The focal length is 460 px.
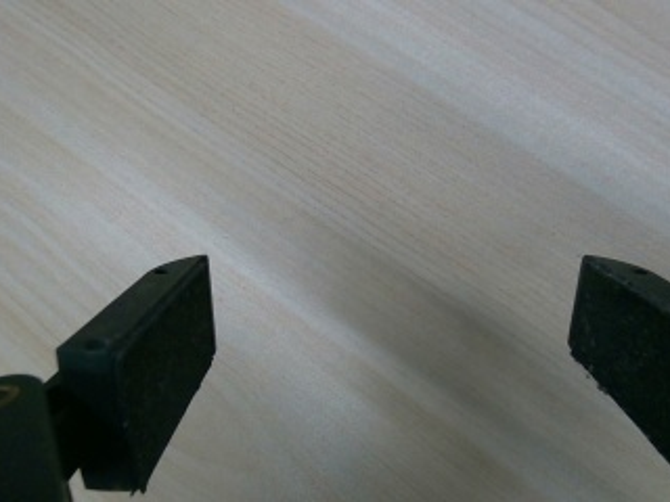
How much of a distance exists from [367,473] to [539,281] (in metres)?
0.080

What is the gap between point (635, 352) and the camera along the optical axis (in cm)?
7.7

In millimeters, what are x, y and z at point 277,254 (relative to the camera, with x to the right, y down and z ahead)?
(-19, 1, 149)

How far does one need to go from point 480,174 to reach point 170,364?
0.102 metres

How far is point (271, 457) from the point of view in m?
0.149

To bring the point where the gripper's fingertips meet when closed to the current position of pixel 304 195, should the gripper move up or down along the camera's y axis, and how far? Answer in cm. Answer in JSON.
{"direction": "up", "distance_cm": 2.4}

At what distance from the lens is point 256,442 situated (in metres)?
0.150

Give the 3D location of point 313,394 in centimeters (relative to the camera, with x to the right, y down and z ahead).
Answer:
(-0.7, 4.6, 14.6)

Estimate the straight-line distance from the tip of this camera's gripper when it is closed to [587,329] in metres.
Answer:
0.045

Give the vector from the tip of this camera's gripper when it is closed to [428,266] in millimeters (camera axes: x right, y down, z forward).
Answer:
(15, -2, 28)

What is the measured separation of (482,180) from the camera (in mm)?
137

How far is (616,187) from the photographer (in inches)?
5.08

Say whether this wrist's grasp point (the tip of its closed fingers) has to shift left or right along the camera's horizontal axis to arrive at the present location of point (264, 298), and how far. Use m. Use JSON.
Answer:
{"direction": "left", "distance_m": 0.036}

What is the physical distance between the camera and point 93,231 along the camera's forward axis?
163mm

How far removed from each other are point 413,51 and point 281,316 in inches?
3.71

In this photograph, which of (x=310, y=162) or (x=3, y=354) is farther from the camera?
(x=3, y=354)

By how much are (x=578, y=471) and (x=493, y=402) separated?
1.22 inches

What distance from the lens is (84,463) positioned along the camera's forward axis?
6.7 cm

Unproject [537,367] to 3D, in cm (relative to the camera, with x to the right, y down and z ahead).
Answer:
(6.0, 3.5, 13.3)

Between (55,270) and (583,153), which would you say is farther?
(55,270)

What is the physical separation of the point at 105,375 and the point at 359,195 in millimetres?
97

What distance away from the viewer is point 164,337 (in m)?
0.076

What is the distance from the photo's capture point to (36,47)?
0.168 metres

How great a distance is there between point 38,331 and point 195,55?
0.113 m

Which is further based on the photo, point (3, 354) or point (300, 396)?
point (3, 354)
